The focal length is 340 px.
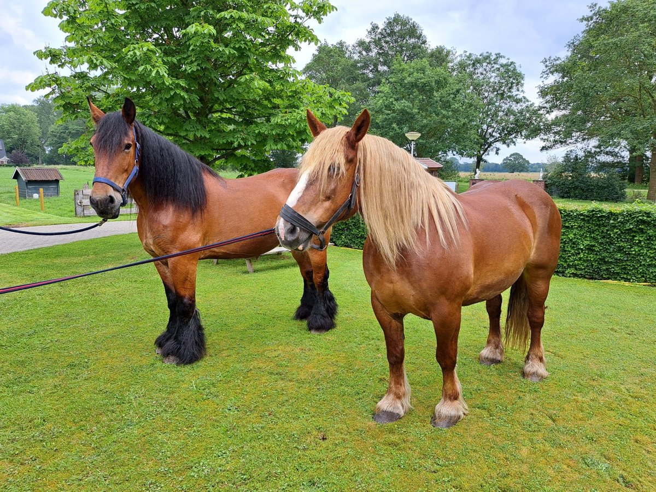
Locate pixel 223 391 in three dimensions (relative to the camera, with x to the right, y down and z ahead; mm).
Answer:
(-907, 1258, 2936)

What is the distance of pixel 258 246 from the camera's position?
12.5ft

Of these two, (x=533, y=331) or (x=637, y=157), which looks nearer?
(x=533, y=331)

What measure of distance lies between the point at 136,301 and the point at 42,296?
1.63 metres

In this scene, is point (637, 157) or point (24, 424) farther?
point (637, 157)

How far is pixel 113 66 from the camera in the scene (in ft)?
19.4

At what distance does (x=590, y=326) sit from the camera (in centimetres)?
438

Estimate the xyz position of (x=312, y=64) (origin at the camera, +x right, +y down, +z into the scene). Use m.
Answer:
(-1.66, -19.34, 36.16)

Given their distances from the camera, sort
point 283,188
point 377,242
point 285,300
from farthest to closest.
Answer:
point 285,300 > point 283,188 > point 377,242

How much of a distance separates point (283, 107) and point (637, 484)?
726 cm

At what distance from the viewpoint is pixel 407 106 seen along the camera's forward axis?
85.4 feet

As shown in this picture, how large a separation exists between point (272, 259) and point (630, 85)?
26.9 m

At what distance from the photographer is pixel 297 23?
23.2 ft

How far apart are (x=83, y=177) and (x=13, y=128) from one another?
121 ft

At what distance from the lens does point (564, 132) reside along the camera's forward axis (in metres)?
27.1

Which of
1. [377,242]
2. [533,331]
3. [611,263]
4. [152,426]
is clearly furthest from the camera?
[611,263]

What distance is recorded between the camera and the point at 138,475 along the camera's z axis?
203 centimetres

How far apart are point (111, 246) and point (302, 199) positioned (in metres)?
9.92

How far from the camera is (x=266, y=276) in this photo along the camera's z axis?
691 centimetres

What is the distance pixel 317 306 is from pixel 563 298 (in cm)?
420

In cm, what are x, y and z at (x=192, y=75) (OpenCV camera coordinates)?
(-256, -323, 641)

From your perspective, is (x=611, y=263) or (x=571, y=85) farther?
(x=571, y=85)

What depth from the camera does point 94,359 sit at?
3.49 meters
